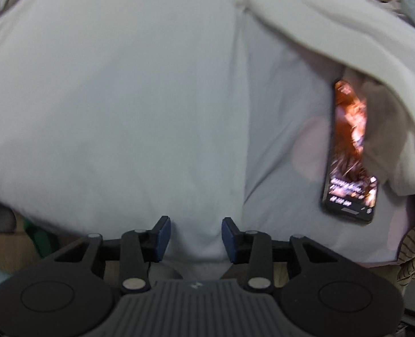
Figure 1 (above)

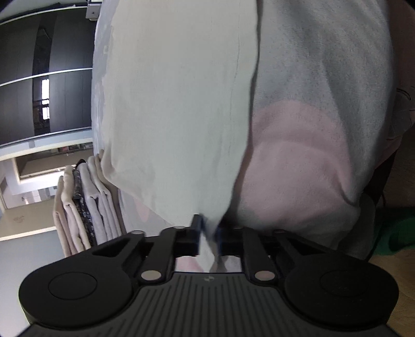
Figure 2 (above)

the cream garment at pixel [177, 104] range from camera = 15.8 cm.
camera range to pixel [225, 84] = 11.2 cm.
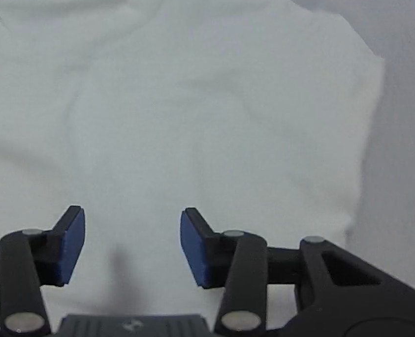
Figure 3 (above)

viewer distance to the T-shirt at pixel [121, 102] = 25.2 cm.
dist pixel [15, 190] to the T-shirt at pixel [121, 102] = 9.6 cm.
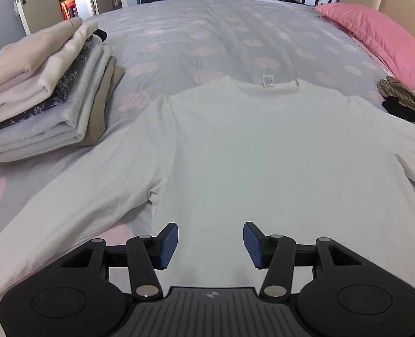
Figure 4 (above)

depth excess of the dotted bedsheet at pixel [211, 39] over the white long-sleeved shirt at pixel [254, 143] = 27.1 cm.
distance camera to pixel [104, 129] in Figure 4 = 35.8 cm.
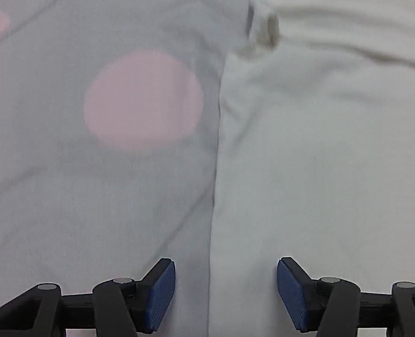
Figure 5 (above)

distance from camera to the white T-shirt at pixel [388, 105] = 19.9 cm.
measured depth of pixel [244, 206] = 17.5 cm.
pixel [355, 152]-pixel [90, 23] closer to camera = Pixel [355, 152].
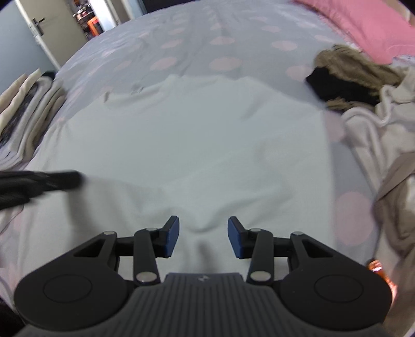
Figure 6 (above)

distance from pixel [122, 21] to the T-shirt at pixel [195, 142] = 384.7 cm.
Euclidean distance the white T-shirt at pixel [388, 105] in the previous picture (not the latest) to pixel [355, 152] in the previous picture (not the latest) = 4.6 cm.
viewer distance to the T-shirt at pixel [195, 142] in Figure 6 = 28.2 cm.
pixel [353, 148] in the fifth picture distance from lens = 18.7 cm.
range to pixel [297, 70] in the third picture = 26.2 cm.
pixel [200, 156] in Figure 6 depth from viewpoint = 26.8 cm.
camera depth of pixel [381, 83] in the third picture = 25.7 cm.
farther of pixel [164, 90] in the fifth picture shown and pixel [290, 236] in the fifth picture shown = Pixel [164, 90] in the fifth picture shown.
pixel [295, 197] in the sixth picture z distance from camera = 21.6 cm.
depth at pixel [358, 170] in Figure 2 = 6.6 cm.
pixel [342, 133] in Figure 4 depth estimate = 36.9 cm.
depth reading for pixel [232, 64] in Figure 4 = 51.2 cm.
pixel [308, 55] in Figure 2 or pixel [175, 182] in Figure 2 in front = Pixel [308, 55] in Figure 2.
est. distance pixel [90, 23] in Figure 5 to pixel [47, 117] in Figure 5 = 8.0 cm.
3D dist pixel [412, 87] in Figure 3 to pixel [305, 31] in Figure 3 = 9.9 cm.
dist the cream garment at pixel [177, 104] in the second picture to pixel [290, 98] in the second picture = 10.3 cm.
